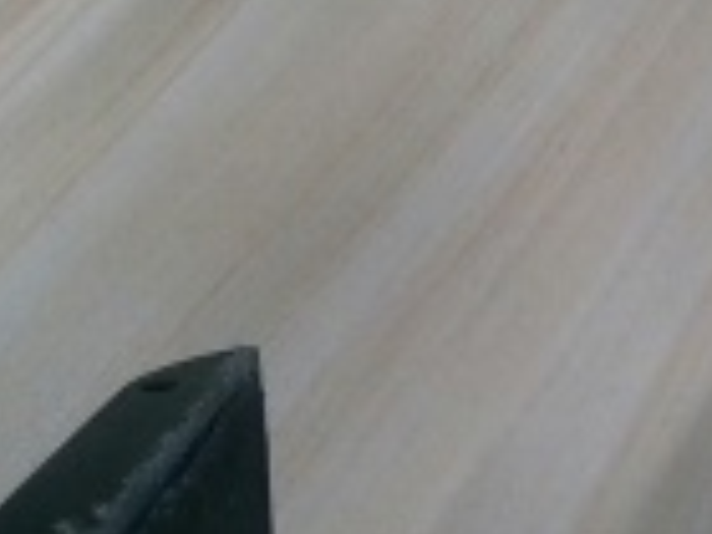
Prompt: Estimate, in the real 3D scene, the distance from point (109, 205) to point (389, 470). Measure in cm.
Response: About 5.4 centimetres.

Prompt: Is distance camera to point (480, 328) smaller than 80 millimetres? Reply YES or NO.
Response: NO.

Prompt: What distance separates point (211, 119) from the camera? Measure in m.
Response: About 0.170 metres.

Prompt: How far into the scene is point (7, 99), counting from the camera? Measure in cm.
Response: About 17.0 centimetres.

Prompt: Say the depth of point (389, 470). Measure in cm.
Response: About 14.5 centimetres.

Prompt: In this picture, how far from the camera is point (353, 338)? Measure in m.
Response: About 0.153 metres.

